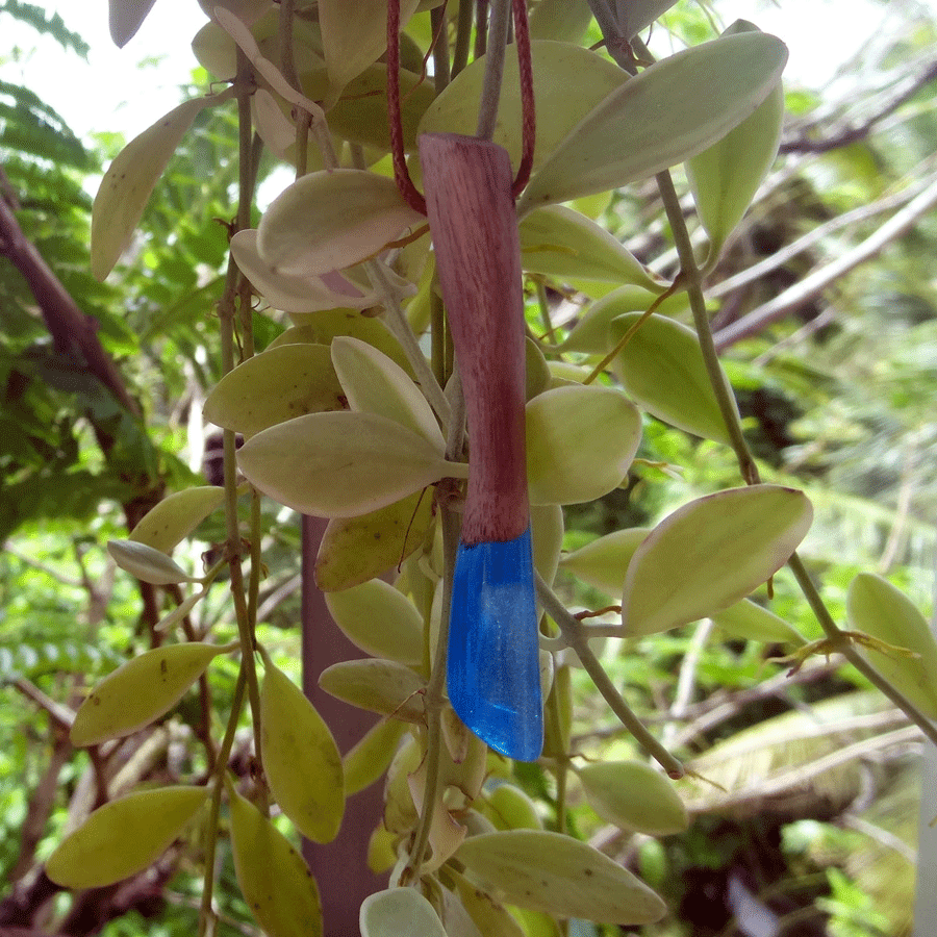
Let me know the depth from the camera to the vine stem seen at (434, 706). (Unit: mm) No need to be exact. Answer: 162
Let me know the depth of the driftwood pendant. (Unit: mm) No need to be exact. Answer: 127
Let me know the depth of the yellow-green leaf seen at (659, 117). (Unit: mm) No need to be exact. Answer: 130
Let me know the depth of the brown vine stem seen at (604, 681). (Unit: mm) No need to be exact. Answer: 151
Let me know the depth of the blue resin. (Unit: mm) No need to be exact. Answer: 131
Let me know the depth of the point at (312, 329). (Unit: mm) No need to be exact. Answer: 184
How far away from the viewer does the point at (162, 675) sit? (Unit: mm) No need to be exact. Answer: 186
